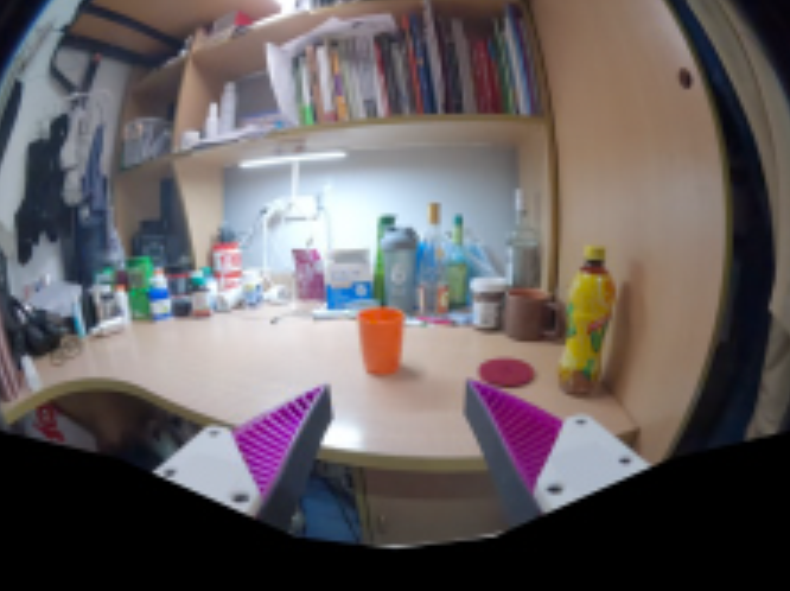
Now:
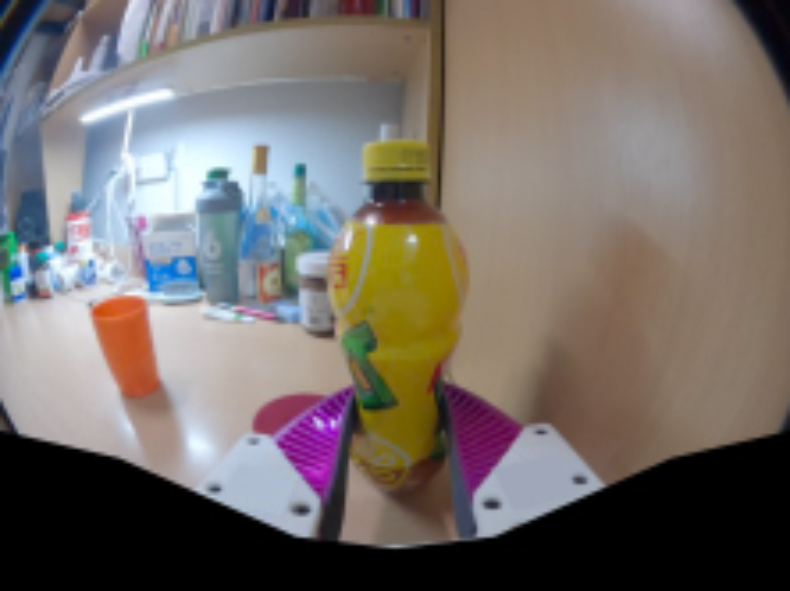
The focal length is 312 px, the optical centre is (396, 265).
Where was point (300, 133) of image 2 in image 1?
[437, 184]
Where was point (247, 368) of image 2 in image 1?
[453, 351]
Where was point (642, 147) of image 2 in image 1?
[650, 242]
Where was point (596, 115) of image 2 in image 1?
[638, 225]
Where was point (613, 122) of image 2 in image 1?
[643, 230]
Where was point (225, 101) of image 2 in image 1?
[368, 155]
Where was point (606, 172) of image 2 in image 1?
[640, 248]
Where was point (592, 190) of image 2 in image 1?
[636, 254]
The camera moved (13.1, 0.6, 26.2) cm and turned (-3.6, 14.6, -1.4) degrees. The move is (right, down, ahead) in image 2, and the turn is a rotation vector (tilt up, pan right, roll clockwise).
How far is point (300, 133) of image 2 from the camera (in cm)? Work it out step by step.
Same point in image 1: (437, 184)
Lens distortion: too large to triangulate
Estimated depth ≈ 71.1 cm
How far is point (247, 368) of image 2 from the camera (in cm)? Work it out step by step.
Same point in image 1: (453, 351)
Lens distortion: too large to triangulate
Estimated depth ≈ 32.0 cm
